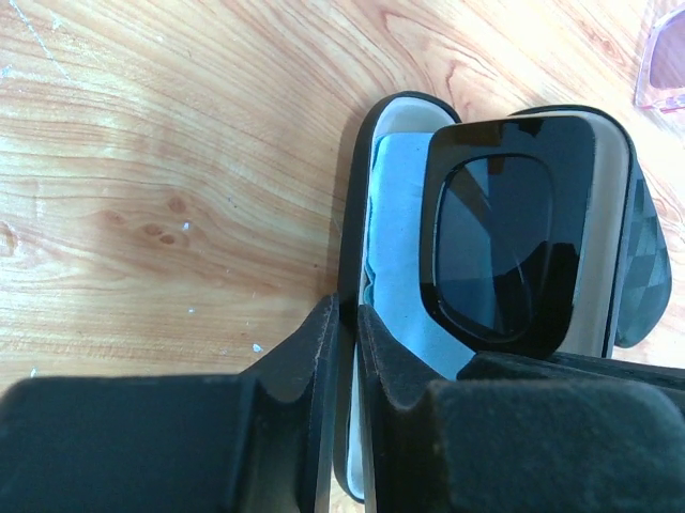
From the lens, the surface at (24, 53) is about 10.9 cm away.
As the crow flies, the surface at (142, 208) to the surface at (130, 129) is 2.4 cm.
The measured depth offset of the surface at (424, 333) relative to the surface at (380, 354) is 7.6 cm.
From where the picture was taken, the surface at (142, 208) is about 12.9 cm away.
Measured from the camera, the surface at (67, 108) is 11.5 cm away.
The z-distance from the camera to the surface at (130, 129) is 12.4 cm.
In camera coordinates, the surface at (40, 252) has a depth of 11.6 cm.
